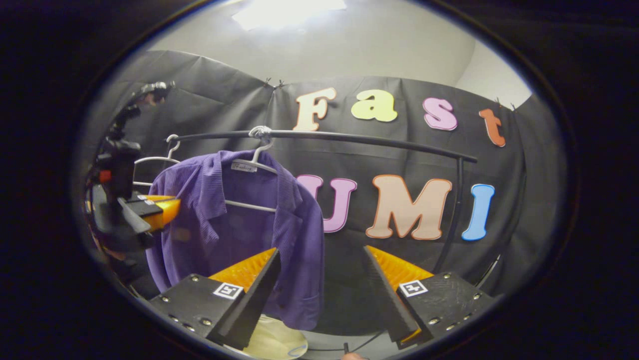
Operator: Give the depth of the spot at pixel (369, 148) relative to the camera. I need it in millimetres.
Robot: 689mm
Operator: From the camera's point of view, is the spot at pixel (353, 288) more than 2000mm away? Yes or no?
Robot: No
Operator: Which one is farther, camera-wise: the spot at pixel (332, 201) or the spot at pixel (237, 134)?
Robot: The spot at pixel (332, 201)
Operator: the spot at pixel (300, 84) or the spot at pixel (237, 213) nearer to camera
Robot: The spot at pixel (237, 213)
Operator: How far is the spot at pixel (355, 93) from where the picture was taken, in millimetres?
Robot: 774mm
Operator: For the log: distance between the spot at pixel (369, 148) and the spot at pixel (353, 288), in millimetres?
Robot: 793mm
